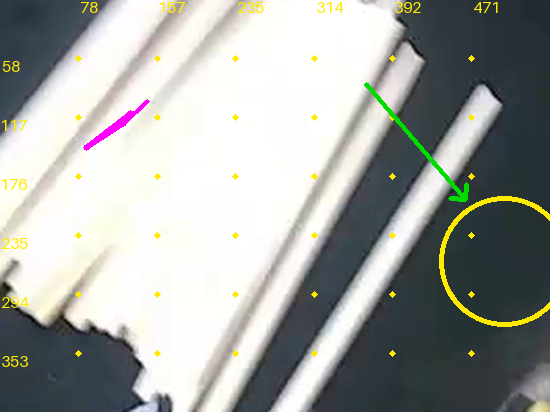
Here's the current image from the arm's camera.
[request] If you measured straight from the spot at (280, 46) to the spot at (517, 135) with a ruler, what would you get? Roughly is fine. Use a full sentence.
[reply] The distance of the spot at (280, 46) from the spot at (517, 135) is about 10 cm.
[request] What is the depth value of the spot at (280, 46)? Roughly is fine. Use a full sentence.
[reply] From the lens, the spot at (280, 46) is about 37 cm away.
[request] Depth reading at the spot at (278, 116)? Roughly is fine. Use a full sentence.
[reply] The spot at (278, 116) has a depth from the camera of 35 cm.
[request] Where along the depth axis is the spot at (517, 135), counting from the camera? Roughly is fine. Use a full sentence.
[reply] In camera coordinates, the spot at (517, 135) has a depth of 36 cm.
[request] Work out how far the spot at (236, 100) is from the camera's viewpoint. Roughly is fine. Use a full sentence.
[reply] The image puts the spot at (236, 100) at a depth of 36 cm.
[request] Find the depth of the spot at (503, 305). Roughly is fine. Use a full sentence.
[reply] The camera sees the spot at (503, 305) at a depth of 33 cm.
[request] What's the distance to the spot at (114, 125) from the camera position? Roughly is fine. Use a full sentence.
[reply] The estimated depth of the spot at (114, 125) from the camera is 35 cm.
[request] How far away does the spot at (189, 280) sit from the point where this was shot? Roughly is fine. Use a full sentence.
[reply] The camera sees the spot at (189, 280) at a depth of 32 cm.
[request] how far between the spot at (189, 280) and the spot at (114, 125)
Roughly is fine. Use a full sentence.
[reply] distance from the spot at (189, 280) to the spot at (114, 125) is roughly 7 cm
